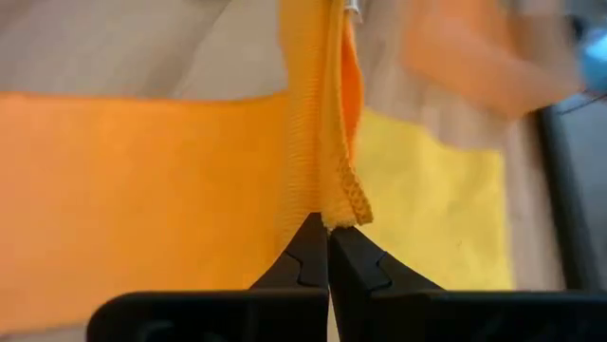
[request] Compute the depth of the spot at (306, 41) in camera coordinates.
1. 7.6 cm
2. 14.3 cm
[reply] 2. 14.3 cm
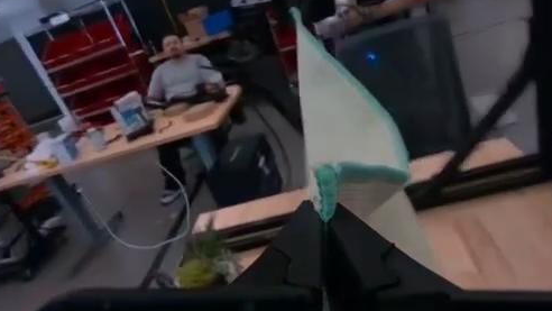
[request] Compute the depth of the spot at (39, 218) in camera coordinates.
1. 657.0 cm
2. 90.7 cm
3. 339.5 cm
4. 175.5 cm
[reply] 3. 339.5 cm
